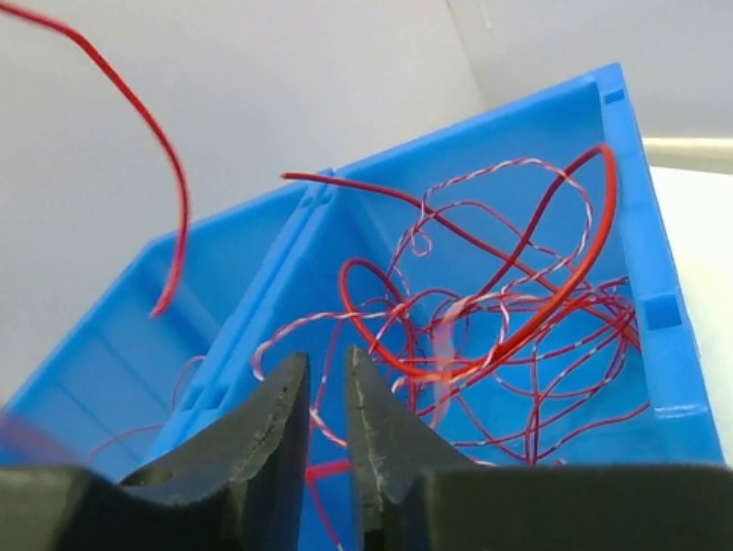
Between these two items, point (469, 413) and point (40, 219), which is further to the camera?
point (40, 219)

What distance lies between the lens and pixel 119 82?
428 mm

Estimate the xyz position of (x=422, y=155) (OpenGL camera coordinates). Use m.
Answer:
(0.028, 0.061, -0.307)

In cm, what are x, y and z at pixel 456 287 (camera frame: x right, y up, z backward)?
(4.9, -0.7, -33.4)

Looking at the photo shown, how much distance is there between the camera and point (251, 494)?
0.07 meters

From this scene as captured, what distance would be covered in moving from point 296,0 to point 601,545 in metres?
0.51

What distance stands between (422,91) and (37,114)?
0.32 m

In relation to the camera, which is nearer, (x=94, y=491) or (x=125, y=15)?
(x=94, y=491)

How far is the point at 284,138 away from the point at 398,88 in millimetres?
115

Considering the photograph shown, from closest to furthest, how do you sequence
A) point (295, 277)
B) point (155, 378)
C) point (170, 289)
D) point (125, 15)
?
point (295, 277) → point (155, 378) → point (170, 289) → point (125, 15)

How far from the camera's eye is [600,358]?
28.3cm

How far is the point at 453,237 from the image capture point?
1.056 ft

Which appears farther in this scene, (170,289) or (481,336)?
(170,289)

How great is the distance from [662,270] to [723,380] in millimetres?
130

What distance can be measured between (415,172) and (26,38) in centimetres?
28.8

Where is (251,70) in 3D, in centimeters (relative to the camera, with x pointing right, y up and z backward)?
(-9.1, 16.1, -47.1)

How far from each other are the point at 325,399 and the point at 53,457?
6.18 inches

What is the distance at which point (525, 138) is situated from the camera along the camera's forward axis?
28.7 cm

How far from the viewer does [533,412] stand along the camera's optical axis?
10.79 inches

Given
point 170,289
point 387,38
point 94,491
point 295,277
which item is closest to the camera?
point 94,491

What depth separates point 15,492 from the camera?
0.03 m

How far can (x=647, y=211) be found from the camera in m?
0.17

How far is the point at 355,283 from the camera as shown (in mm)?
297
